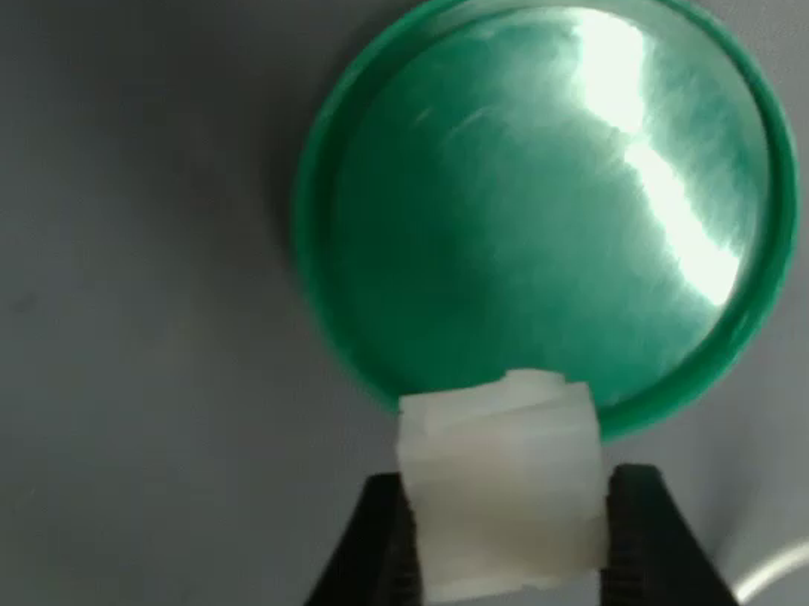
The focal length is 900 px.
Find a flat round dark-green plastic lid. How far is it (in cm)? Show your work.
Location: (542, 196)
Edge pixels: (303, 150), (795, 237)
Apparent size = sqrt((795 - 303)^2 + (237 - 150)^2) = 500 px
True size: about 8.2 cm
Depth = focal length * true size / apparent size = 900 * 8.2 / 500 = 14.8 cm
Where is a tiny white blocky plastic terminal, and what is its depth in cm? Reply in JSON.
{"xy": [503, 489], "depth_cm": 11.9}
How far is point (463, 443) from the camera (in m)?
0.119
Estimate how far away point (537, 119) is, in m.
0.144
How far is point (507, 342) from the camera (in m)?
0.159
